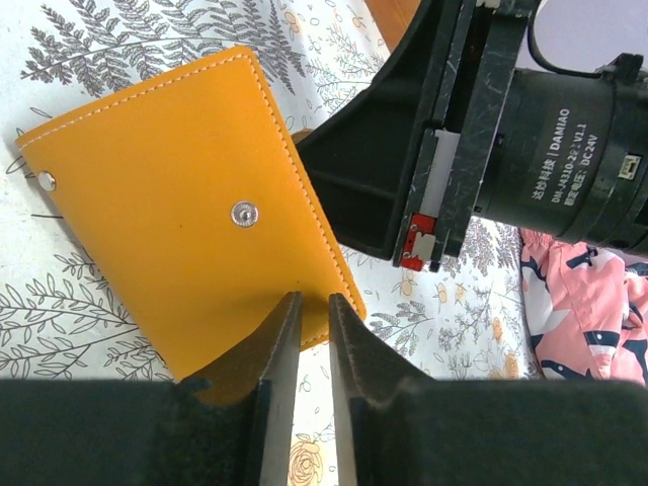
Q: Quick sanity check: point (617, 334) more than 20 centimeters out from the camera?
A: yes
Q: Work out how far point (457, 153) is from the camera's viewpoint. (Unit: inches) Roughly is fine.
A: Around 6 inches.
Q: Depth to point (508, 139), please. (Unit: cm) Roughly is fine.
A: 14 centimeters, roughly.
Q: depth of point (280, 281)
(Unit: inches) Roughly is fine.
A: Roughly 6 inches.
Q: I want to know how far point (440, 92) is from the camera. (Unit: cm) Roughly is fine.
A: 15 centimeters.
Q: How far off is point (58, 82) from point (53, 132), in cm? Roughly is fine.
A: I get 4 centimeters.
